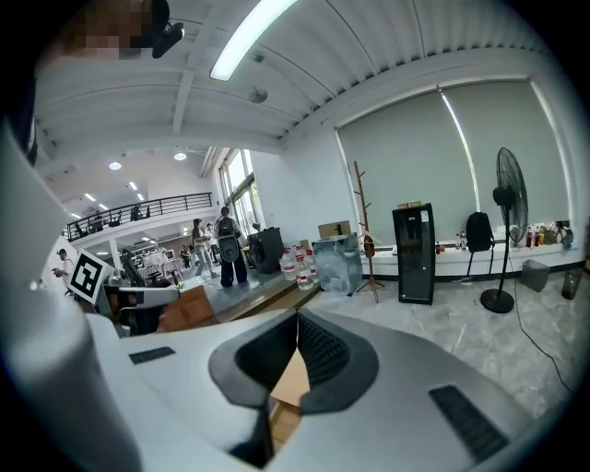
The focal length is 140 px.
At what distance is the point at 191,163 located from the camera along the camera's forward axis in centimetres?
550.8

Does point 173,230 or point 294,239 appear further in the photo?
point 173,230

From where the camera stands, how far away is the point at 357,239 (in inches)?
80.12

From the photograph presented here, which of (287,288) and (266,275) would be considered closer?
(287,288)

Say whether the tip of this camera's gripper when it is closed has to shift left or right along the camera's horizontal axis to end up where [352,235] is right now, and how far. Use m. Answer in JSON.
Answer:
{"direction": "right", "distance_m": 0.812}

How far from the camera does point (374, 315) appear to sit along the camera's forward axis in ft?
4.249

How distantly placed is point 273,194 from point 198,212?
15.802ft

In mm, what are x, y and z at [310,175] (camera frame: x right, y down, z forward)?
(250, -1169, 2442)

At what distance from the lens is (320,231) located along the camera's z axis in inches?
98.79

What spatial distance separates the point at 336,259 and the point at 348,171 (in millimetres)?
1446

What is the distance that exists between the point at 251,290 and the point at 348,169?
8.420ft

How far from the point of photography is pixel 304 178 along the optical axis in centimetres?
254.0

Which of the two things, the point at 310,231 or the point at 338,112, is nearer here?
the point at 338,112

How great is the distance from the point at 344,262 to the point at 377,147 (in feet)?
5.821

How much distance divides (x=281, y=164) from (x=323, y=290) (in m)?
2.683

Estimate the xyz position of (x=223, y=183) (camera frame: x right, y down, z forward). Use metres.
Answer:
(-3.444, -2.577, 5.869)

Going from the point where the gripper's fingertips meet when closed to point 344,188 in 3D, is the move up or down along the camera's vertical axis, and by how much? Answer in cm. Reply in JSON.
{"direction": "up", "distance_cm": 85.3}

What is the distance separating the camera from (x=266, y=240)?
269.5cm

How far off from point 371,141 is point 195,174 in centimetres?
754.6

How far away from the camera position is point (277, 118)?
1929 millimetres

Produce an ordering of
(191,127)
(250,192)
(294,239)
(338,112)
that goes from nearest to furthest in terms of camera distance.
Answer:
(191,127), (338,112), (294,239), (250,192)

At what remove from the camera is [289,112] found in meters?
1.855

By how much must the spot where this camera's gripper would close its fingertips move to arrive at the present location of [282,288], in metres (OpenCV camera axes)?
(-0.220, 0.742, 2.046)

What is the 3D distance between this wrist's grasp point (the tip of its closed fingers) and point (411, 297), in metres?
1.836

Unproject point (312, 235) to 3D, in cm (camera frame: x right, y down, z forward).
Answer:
(30.4, -5.9, 274.2)

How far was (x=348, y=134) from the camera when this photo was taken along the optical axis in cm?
191.6

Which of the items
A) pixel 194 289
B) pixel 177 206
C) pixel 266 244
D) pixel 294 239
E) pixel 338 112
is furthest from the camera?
pixel 177 206
